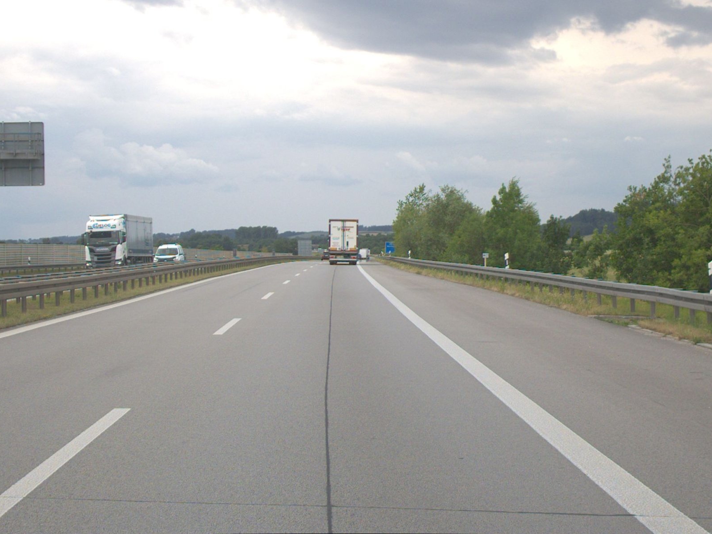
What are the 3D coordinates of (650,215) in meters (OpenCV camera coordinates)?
(8.46, -1.47, 43.92)

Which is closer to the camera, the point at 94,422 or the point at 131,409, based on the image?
the point at 94,422

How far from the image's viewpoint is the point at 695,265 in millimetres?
42322

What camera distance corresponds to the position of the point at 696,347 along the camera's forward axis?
23226mm

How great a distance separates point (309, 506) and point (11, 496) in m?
1.78

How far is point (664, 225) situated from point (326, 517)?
1417 inches

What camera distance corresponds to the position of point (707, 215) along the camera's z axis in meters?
42.7

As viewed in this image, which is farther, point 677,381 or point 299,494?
point 677,381

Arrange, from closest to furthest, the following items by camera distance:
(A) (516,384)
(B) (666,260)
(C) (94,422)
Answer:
1. (C) (94,422)
2. (A) (516,384)
3. (B) (666,260)

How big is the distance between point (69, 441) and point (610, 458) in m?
4.06

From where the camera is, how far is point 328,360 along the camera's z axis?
64.2 ft

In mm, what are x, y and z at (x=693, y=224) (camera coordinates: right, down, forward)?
(9310, -1150, 42133)

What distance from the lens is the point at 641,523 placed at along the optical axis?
27.8ft

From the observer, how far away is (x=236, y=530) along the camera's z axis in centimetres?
815

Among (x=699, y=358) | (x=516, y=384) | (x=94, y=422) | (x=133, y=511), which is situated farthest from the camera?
(x=699, y=358)

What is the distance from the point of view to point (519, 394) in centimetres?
1564

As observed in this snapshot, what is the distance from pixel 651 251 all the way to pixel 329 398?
3016cm

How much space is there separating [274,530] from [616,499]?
88.8 inches

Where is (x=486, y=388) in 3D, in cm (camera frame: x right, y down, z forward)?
(139, 129, 1631)

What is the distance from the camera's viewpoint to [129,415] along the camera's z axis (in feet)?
43.7

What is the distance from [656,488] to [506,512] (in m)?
1.46

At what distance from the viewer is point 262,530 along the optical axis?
8.03 metres
